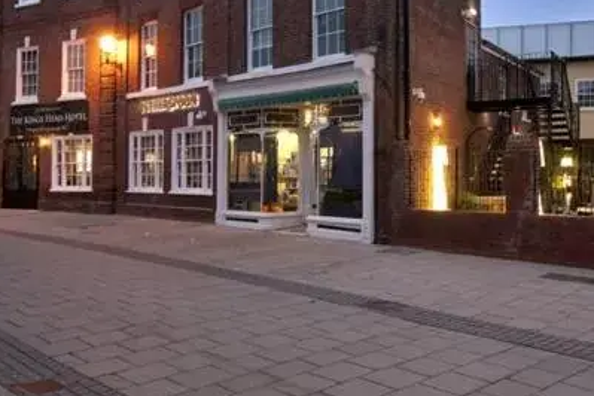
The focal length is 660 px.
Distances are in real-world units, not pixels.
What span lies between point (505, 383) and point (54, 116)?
21250 mm

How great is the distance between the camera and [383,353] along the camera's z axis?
6005 millimetres

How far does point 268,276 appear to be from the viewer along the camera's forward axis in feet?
33.1

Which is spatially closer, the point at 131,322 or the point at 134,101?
the point at 131,322

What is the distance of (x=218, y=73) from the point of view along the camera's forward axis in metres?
18.0

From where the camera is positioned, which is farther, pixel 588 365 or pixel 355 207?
pixel 355 207

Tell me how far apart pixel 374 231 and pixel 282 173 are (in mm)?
3934

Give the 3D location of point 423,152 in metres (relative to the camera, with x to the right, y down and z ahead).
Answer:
(2.81, -1.01, 14.35)

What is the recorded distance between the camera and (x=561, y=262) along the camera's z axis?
34.0ft

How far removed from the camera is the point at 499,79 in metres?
19.9

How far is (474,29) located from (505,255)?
893 centimetres

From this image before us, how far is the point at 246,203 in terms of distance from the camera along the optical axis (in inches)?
685

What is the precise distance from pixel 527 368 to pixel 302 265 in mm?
5920

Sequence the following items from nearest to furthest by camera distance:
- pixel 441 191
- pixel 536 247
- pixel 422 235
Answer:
pixel 536 247 < pixel 422 235 < pixel 441 191

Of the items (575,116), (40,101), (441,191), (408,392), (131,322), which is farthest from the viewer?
(40,101)

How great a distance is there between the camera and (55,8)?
77.6 feet

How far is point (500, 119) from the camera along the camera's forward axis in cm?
1848

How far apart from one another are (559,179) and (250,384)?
12.6m

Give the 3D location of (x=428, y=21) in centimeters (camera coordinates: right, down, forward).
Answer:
(304, -410, 1482)

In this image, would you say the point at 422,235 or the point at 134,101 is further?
the point at 134,101

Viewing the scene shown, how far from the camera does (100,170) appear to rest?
22185 millimetres

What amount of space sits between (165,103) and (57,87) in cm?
587

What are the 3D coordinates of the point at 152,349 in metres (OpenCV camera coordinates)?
(-1.28, 1.35, 6.40)
